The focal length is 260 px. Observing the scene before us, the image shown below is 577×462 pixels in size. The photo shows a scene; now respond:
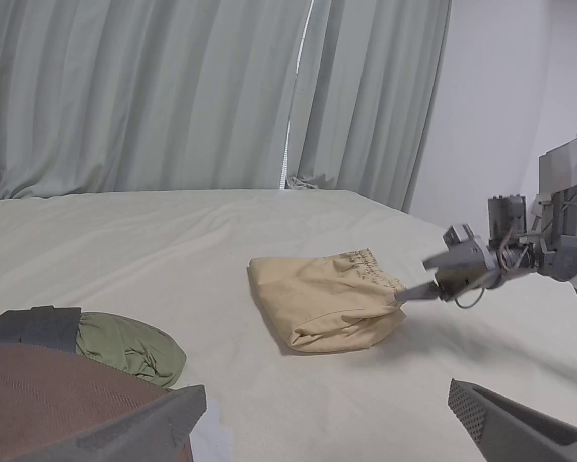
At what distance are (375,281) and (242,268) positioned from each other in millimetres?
268

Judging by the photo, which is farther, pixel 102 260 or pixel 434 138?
pixel 434 138

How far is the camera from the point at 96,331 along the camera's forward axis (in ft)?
0.846

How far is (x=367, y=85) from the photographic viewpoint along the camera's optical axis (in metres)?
1.551

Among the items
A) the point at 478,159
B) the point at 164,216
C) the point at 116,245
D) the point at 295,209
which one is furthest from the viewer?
the point at 478,159

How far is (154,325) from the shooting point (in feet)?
1.116

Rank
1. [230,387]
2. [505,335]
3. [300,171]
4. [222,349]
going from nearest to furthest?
1. [230,387]
2. [222,349]
3. [505,335]
4. [300,171]

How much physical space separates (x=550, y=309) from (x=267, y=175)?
1.369 metres

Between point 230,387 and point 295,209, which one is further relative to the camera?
point 295,209

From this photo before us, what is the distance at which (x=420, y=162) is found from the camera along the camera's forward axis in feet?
6.876

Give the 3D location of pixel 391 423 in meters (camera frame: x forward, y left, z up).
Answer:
(0.232, -0.112, -0.217)

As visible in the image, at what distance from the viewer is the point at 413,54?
5.305ft

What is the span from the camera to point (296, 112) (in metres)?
1.381

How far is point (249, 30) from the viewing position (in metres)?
1.064

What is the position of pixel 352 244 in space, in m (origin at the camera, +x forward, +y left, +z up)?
(0.765, -0.191, -0.038)

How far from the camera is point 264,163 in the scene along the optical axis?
1.398 meters

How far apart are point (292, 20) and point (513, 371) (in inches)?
62.89

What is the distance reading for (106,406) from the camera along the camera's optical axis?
0.174 meters

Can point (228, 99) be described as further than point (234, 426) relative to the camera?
Yes

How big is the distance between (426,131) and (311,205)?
155.7cm

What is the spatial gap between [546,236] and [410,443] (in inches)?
13.11

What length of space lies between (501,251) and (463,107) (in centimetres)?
218.8

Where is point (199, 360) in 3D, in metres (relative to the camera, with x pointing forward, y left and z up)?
(0.297, 0.115, -0.158)
